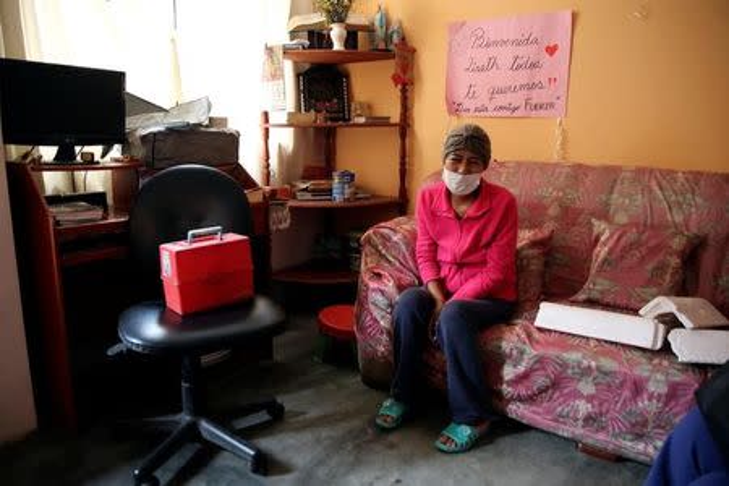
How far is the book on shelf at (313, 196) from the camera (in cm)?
275.0
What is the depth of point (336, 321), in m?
2.287
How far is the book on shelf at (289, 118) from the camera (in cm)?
268.2
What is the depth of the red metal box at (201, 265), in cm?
158.9
